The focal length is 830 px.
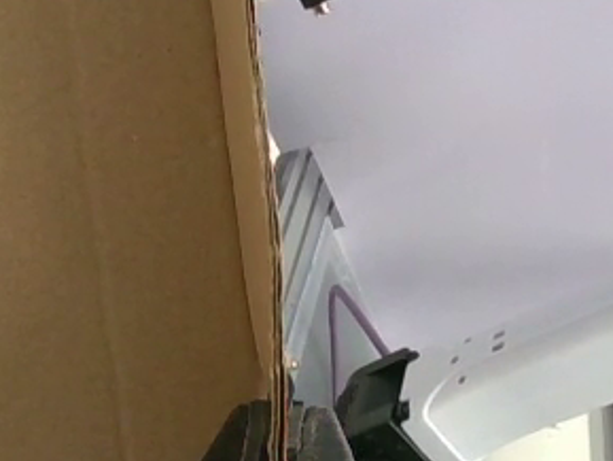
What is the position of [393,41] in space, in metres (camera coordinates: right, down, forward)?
(0.070, -0.149, 0.681)

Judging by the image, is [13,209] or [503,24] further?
[503,24]

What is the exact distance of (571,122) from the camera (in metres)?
0.69

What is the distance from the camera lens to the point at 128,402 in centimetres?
14.6

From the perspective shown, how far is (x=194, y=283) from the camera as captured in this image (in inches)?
5.84

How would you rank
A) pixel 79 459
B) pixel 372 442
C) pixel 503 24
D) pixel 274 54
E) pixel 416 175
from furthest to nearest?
1. pixel 416 175
2. pixel 274 54
3. pixel 503 24
4. pixel 372 442
5. pixel 79 459

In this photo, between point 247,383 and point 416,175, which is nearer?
point 247,383

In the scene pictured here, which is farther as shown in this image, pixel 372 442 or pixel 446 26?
pixel 446 26

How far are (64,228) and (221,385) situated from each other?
0.04 m

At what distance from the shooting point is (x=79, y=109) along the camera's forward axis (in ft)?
0.50

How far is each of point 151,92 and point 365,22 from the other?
0.54 metres

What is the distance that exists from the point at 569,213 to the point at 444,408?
354 millimetres

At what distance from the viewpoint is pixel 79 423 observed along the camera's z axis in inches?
5.73

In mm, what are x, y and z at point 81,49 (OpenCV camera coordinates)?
(-40, -32, 153)

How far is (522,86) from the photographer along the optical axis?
68.4 cm

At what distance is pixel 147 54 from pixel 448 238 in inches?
26.23

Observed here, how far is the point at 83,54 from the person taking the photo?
15.3 cm

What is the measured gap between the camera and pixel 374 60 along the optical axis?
693 mm

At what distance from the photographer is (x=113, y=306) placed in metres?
0.15

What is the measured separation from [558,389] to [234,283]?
32.8 cm

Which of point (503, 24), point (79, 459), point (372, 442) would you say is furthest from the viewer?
point (503, 24)

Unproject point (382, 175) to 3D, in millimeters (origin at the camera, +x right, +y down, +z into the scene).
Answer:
(70, -49, 766)

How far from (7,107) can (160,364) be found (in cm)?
5.4
